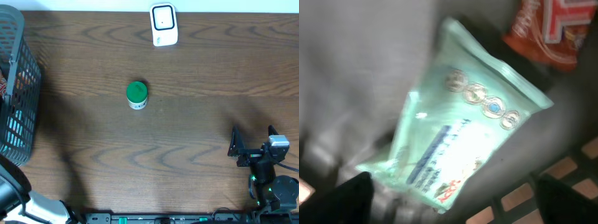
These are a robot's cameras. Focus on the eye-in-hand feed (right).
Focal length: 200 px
Tell me how far into the scene the pale green pouch at [458, 125] sits, measured from the camera. (in centimetres)
The camera is 13.2 cm from the pale green pouch at [458, 125].
what depth is the red packet at [551, 25] at
(in centimetres)
It's roughly 12.0 cm from the lens.
Find the depth of the point at [320, 195]. (in centimetres)
It's about 16.8 cm away.
the depth at the point at [550, 79]? (in centimetres)
About 14.4 cm from the camera.
Work out which of the point at [554, 206] and the point at [408, 91] is closer to the camera.
That's the point at [554, 206].
